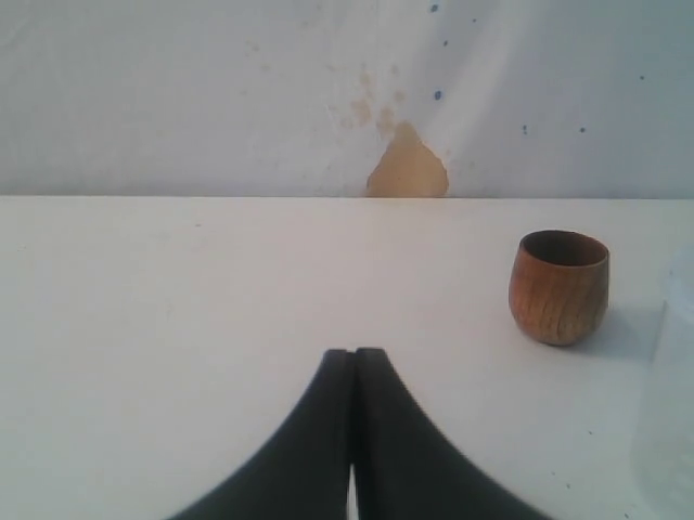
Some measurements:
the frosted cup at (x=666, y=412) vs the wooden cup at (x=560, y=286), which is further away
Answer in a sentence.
Of the frosted cup at (x=666, y=412) and the wooden cup at (x=560, y=286), the one farther from the camera is the wooden cup.
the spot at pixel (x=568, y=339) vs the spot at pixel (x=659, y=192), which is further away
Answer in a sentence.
Of the spot at pixel (x=568, y=339) and the spot at pixel (x=659, y=192), the one farther from the camera is the spot at pixel (x=659, y=192).
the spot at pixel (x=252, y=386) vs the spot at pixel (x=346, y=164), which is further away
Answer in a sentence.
Of the spot at pixel (x=252, y=386) and the spot at pixel (x=346, y=164), the one farther from the camera is the spot at pixel (x=346, y=164).
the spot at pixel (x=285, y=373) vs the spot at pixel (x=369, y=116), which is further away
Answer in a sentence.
Of the spot at pixel (x=285, y=373) and the spot at pixel (x=369, y=116), the one farther from the camera is the spot at pixel (x=369, y=116).
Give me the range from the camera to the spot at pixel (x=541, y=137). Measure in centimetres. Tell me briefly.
The depth of the spot at pixel (x=541, y=137) is 63 centimetres.
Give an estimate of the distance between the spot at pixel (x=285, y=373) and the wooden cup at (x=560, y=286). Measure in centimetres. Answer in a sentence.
The real-world distance between the spot at pixel (x=285, y=373) and the wooden cup at (x=560, y=286) is approximately 19 centimetres.
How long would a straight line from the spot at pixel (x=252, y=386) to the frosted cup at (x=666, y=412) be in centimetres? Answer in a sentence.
Measured in 3D, the distance from the spot at pixel (x=252, y=386) to the frosted cup at (x=666, y=412) is 23 centimetres.
